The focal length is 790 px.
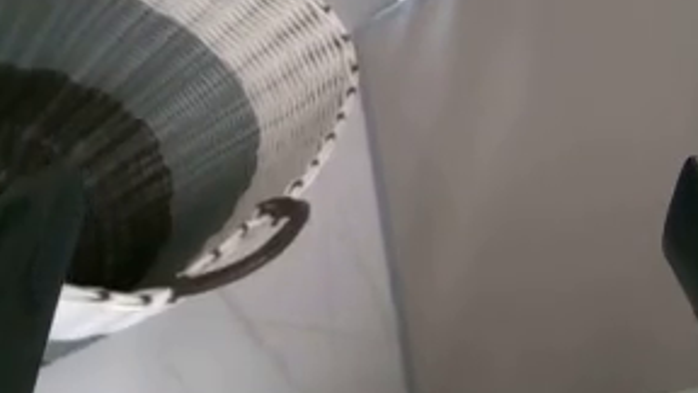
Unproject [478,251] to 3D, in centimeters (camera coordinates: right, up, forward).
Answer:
(20.9, -8.9, 128.5)

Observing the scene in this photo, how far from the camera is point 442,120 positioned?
1.387 metres

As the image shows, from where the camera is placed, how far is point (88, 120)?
0.933 meters

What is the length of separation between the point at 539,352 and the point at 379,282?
0.301 meters

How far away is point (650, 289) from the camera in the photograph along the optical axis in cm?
109.3

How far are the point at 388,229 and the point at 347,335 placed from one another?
0.232 metres

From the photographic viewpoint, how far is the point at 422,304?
1.332 m

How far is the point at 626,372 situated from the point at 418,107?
0.581m

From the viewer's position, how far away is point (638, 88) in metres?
1.164

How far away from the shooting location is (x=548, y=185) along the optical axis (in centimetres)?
122.8

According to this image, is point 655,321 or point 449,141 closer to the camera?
point 655,321

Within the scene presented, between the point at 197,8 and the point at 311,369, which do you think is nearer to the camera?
the point at 197,8

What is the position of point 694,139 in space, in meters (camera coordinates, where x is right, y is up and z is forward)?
(0.472, 0.078, 1.093)

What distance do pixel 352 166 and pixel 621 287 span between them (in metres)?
0.516

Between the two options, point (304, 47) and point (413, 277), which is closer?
point (304, 47)

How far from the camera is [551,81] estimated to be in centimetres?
126.4

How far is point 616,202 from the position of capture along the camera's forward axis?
1.151m

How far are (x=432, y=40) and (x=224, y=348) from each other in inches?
27.05

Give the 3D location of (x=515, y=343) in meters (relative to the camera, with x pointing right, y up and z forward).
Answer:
(0.253, -0.225, 1.212)

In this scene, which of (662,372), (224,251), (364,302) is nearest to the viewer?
(224,251)

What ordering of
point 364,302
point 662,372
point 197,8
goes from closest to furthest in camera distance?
1. point 197,8
2. point 662,372
3. point 364,302

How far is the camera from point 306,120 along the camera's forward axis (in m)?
0.811

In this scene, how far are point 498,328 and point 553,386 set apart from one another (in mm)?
125
